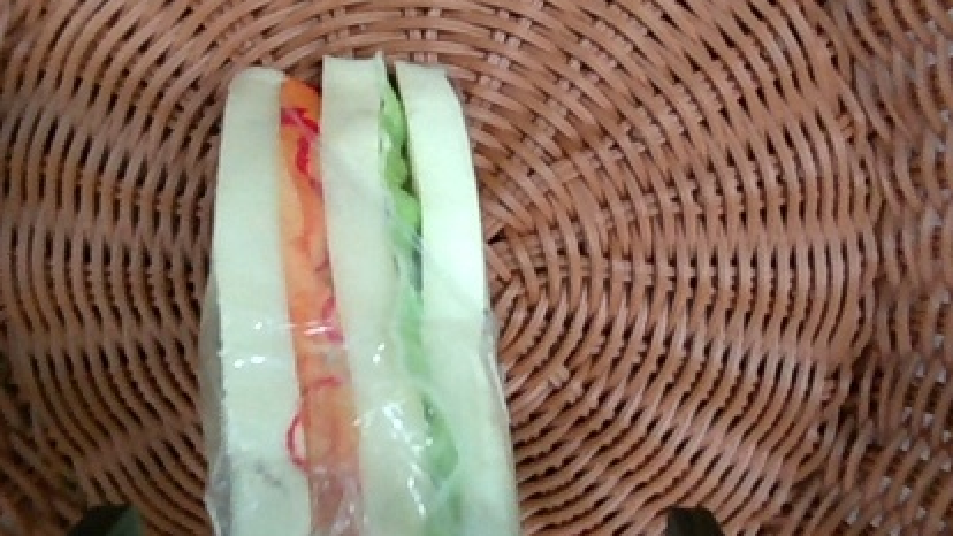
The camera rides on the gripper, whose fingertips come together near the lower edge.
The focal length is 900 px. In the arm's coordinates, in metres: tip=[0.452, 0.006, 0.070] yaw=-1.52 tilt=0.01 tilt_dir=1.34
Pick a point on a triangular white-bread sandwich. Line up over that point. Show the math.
Triangular white-bread sandwich: at (360, 433)
Spot straight below the gripper: (409, 523)
Error right in the picture: about -0.007 m
Error up in the picture: about 0.023 m
Picture right, in the arm's axes = (cos(yaw), sin(yaw)) = (cos(-1.52), sin(-1.52)) = (0.051, -0.999)
Picture up, in the arm's axes = (-sin(yaw), cos(yaw)) = (0.999, 0.051)
Move = error right * picture right + error up * picture up = -0.007 * (0.051, -0.999) + 0.023 * (0.999, 0.051) = (0.023, 0.008) m
Goal = tip + move = (0.452, 0.006) + (0.023, 0.008) = (0.475, 0.014) m
Length of the move = sqrt(0.023^2 + 0.008^2) = 0.024 m
Lined up to begin with (within 0.02 m)? 0.024 >= 0.02, so no
